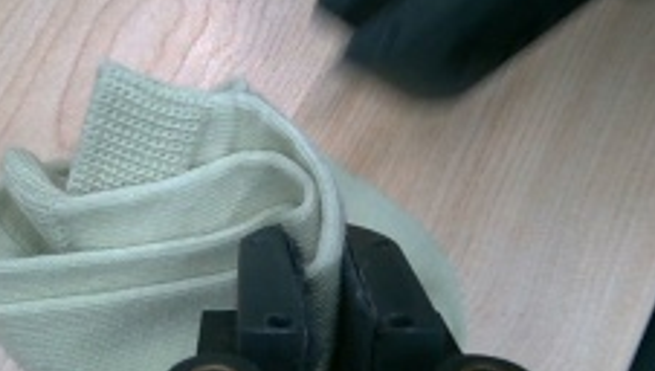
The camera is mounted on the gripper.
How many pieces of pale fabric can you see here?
There is one piece of pale fabric.
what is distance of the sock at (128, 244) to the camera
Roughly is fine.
9 cm
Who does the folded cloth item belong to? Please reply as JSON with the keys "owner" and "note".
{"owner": null, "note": "The photo doesn't show who owns it, so I can't tell."}
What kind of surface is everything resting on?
A light surface with wood grain
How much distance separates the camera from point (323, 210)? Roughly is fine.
9 cm
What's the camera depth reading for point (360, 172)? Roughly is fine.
14 cm
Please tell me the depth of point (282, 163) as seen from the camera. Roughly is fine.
9 cm
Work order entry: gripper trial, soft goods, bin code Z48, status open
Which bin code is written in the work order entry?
Z48
